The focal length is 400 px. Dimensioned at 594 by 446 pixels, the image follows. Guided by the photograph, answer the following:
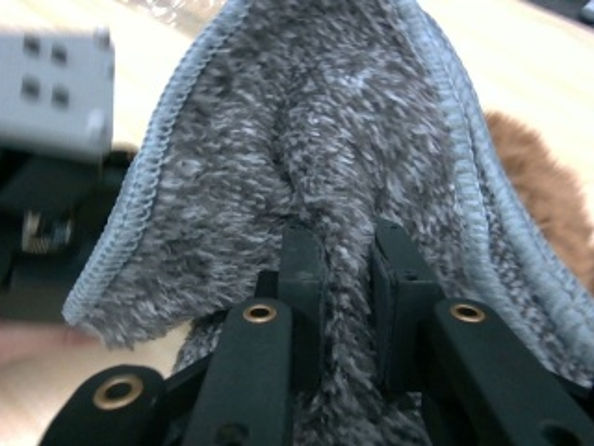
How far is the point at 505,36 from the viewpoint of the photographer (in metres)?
0.34

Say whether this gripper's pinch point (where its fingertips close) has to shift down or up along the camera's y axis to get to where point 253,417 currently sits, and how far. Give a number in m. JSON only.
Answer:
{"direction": "down", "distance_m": 0.018}

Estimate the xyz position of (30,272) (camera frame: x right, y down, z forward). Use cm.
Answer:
(-9.0, 1.7, 13.7)

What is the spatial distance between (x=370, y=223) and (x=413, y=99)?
0.04 metres

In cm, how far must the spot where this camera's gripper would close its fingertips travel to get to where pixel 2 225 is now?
11.3

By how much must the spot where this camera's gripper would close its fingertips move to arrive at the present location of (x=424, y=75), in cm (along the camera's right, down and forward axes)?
(2.5, -4.8, 0.1)

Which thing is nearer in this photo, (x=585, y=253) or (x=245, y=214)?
(x=245, y=214)

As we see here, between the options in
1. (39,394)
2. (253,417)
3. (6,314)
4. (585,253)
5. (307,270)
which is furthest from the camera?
(585,253)

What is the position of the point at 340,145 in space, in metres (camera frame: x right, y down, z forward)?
(0.011, -0.020, 0.105)

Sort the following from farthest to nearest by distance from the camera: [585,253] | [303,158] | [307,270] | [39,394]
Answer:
[585,253] → [39,394] → [303,158] → [307,270]

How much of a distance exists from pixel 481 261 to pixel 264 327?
6.4cm

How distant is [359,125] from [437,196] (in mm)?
29

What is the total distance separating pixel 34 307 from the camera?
0.14 meters

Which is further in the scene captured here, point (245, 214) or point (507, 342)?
point (245, 214)

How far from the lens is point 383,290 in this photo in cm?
8.2

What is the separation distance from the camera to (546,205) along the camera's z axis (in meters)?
0.25

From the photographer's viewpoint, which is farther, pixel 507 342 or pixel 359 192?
pixel 359 192

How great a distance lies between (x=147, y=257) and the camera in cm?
10.5

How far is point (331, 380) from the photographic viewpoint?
8.5 cm

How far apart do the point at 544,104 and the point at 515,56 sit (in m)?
0.05

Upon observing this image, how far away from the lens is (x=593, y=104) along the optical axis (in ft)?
1.00

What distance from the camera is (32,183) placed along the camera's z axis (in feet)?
0.41

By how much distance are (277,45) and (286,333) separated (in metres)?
0.08

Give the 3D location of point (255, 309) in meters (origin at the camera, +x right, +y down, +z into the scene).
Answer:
(-0.007, 0.016, 0.073)

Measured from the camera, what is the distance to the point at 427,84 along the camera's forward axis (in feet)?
0.37

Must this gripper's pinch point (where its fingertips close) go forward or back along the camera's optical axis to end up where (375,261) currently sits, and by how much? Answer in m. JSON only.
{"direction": "back", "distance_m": 0.024}

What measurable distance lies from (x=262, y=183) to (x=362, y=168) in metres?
0.03
